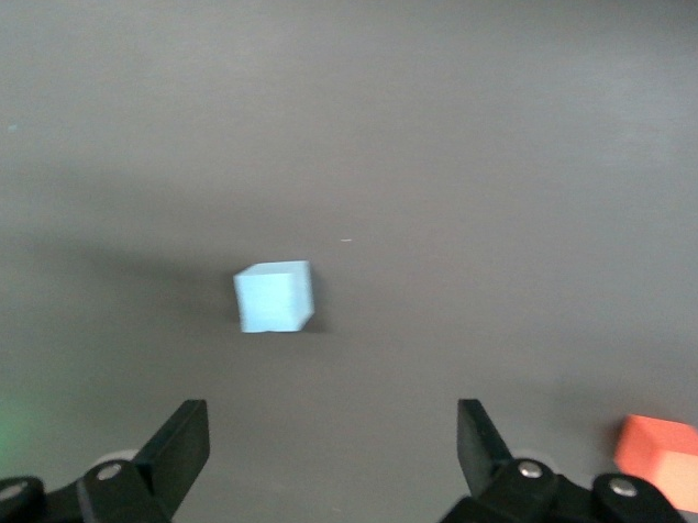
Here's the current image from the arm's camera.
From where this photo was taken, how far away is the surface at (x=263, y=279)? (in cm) 43.7
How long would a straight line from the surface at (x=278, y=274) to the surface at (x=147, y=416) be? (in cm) 30.4
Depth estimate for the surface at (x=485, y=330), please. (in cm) 47.1
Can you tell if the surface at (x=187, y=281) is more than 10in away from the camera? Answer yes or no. Yes.
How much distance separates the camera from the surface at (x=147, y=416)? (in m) 0.562
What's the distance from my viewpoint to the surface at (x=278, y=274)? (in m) 0.434
